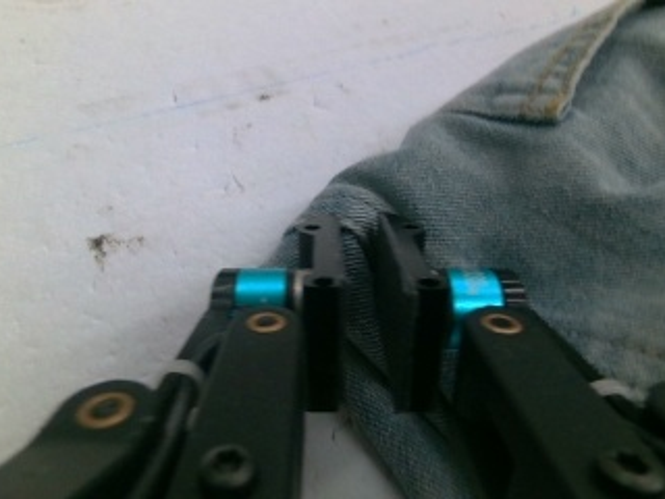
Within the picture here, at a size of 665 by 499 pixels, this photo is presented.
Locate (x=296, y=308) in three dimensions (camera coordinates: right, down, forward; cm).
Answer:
(-0.6, 1.1, 8.0)

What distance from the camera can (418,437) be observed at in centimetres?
8.8

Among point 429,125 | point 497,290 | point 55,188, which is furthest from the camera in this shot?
point 429,125

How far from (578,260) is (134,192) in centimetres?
12.2

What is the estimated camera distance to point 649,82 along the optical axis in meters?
0.168

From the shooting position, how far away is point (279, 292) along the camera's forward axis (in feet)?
0.265

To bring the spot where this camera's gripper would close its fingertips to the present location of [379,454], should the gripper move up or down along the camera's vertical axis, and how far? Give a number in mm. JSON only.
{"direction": "down", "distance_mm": 35}

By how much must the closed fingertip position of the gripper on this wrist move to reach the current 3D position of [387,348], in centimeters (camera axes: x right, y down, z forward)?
(0.5, 1.2, -2.4)

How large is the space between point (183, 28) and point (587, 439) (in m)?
0.174

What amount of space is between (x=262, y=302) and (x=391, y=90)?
4.93 inches

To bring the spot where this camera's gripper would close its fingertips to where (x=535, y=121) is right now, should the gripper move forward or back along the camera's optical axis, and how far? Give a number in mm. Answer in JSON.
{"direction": "forward", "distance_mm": 28}

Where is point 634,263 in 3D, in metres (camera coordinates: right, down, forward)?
(0.081, 0.004, 0.122)

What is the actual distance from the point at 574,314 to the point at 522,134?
55 millimetres

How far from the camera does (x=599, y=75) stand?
0.164 meters

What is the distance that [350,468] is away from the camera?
0.320ft

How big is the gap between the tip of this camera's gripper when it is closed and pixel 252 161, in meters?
0.053

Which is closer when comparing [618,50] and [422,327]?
[422,327]

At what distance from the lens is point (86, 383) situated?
9.4 centimetres

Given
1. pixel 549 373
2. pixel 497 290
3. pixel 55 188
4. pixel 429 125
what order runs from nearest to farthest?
pixel 549 373 < pixel 497 290 < pixel 55 188 < pixel 429 125

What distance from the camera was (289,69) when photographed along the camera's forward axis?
167 mm

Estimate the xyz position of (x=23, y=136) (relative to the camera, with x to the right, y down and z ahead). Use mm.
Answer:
(-86, -32, 122)

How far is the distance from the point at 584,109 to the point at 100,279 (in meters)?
0.159

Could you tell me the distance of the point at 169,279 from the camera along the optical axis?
0.111 meters

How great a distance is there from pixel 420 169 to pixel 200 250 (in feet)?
0.208

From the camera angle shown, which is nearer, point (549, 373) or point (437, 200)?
point (549, 373)

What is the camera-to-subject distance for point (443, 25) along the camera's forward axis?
21.5 cm

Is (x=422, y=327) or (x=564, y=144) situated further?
(x=564, y=144)
